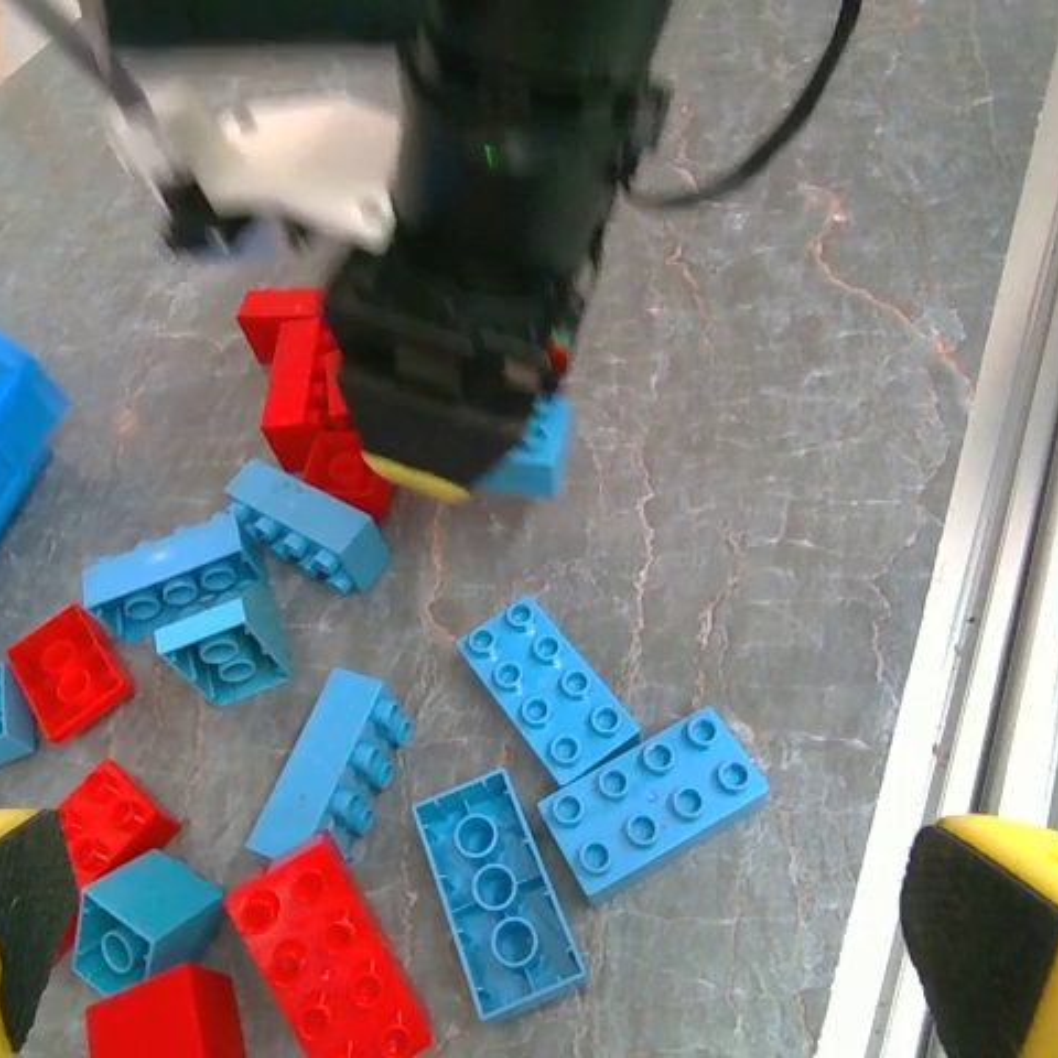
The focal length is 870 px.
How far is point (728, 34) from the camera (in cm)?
52.3
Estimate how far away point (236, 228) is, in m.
0.250
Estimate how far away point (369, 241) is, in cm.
23.0
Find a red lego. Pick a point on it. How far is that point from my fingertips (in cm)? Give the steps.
Where the fingertips would meet: at (487, 852), depth: about 9.4 cm
Red lego: at (307, 926), depth: about 23.9 cm
Ahead = object depth - fingertip depth = 23.9 - 9.4 = 14.5 cm
Right of the fingertips: about -4.8 cm
Down from the fingertips: about 7.5 cm
Total distance = sqrt(ahead^2 + right^2 + down^2) = sqrt(14.5^2 + (-4.8)^2 + 7.5^2) = 17.0 cm
